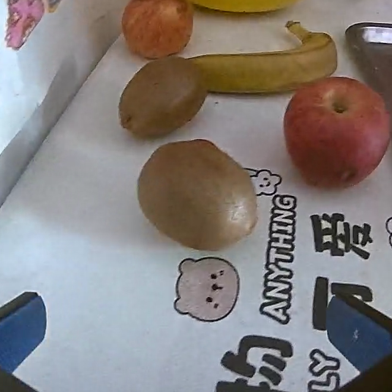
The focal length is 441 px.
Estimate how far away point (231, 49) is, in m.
0.39
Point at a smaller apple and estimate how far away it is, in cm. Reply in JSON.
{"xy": [157, 21], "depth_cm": 34.1}
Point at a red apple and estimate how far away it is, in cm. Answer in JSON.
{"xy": [336, 139], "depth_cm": 23.0}
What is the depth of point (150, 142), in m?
0.30
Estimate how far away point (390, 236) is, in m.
0.24
